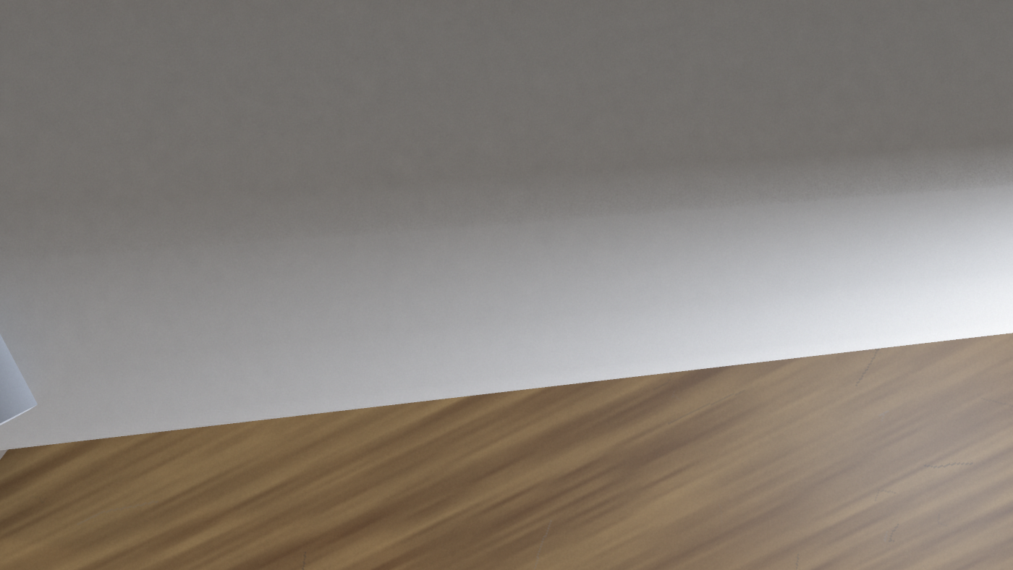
depth to the spot at pixel <724, 312> (millimetres) = 461
depth to the spot at pixel <303, 497> (millimetres) = 1028
depth to the spot at pixel <862, 319> (millimetres) = 483
depth to the spot at pixel <349, 413> (millimetres) = 1027
depth to the spot at pixel <8, 97> (millimetres) = 385
depth to the spot at pixel <773, 364> (millimetres) = 1024
